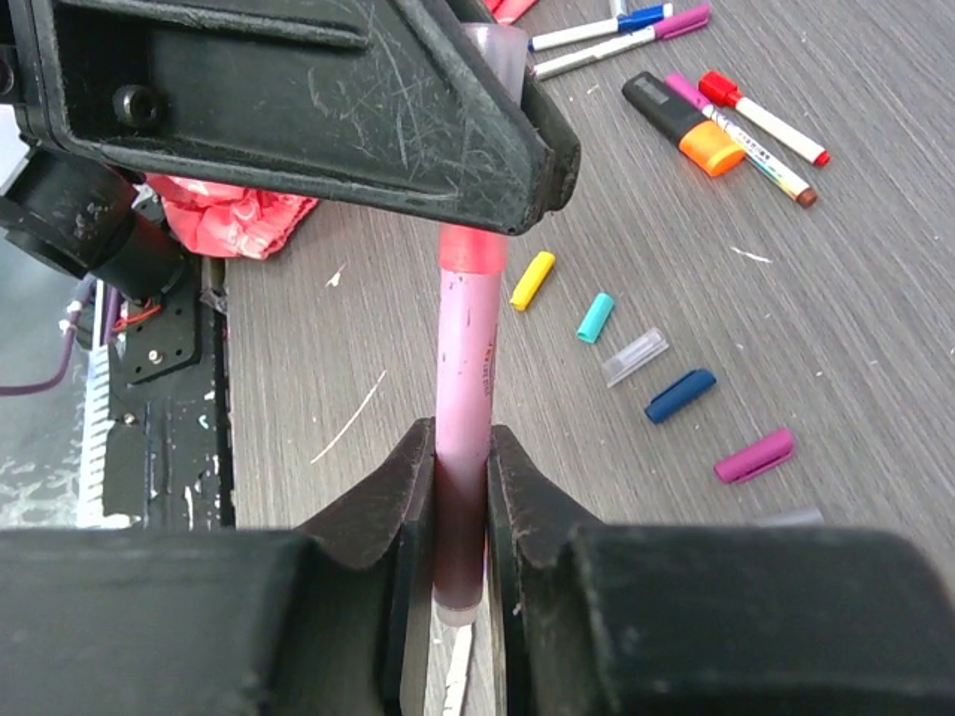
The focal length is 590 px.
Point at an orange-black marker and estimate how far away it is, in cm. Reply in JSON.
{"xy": [697, 134], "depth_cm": 37.9}
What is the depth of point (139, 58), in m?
0.10
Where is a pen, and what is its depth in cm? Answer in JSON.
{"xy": [618, 45], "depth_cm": 44.2}
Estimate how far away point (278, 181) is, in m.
0.10
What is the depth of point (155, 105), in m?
0.10
